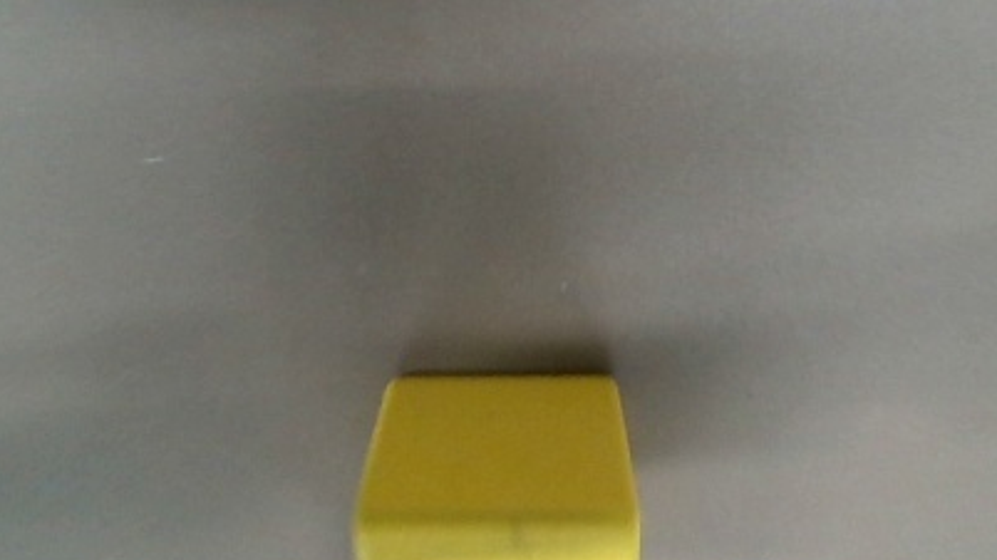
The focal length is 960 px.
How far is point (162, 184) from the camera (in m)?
0.199
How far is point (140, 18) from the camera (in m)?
0.186
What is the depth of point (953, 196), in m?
0.194
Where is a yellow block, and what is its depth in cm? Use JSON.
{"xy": [494, 546], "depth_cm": 16.9}
